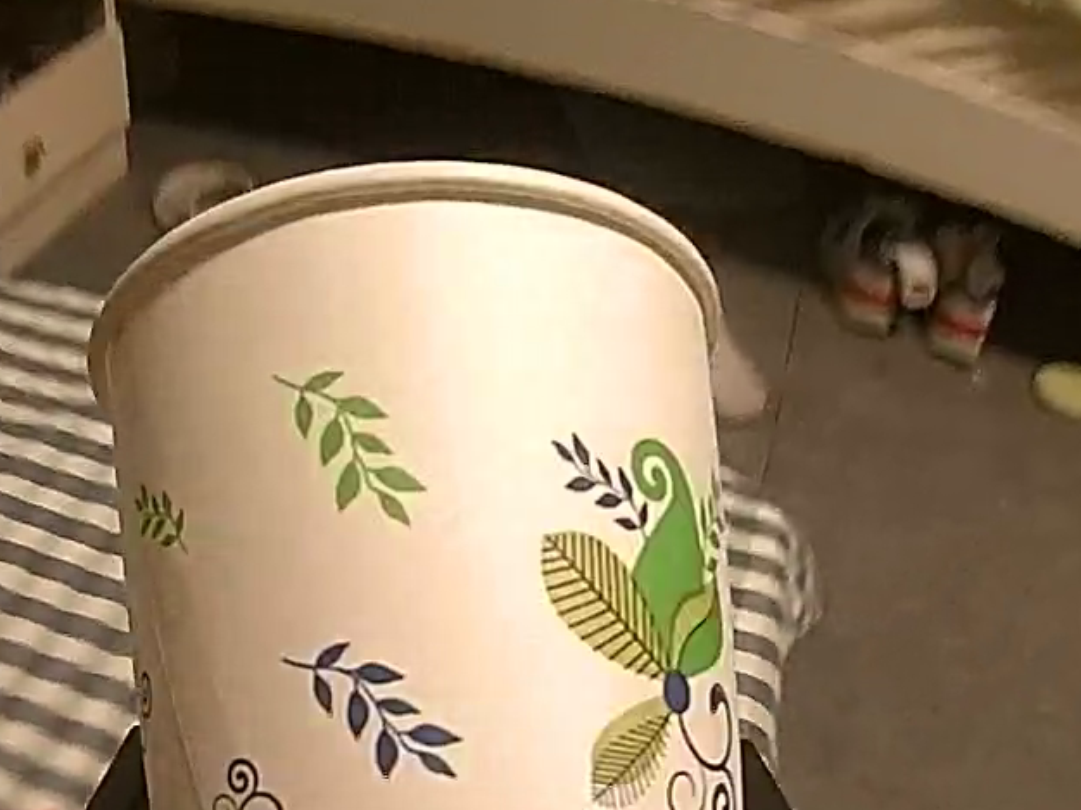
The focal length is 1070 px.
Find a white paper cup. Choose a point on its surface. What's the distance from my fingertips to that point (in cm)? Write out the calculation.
Where the fingertips would meet: at (452, 771), depth ≈ 12.9 cm
White paper cup: at (410, 406), depth ≈ 8.4 cm
Forward = object depth - fingertip depth = 8.4 - 12.9 = -4.5 cm
Right of the fingertips ≈ -0.4 cm
Down from the fingertips ≈ -4.2 cm
Straight-line distance = sqrt(forward^2 + right^2 + down^2) = sqrt((-4.5)^2 + (-0.4)^2 + (-4.2)^2) = 6.2 cm
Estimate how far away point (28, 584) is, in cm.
36.6
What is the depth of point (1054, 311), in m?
1.402
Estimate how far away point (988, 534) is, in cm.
111.9
